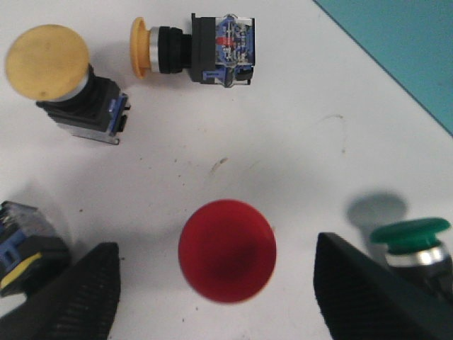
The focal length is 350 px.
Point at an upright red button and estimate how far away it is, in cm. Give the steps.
Location: (226, 258)
Edges: (227, 199), (227, 303)
Size in the image = 303 - 199 = 104 px
Actual size ≈ 3.9 cm
Distance = focal length · actual size / size in the image = 350 · 3.9 / 104 = 13.1 cm
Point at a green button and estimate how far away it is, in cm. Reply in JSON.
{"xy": [414, 238], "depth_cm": 17.1}
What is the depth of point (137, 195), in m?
0.216
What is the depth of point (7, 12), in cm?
25.2
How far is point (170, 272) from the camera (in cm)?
20.4
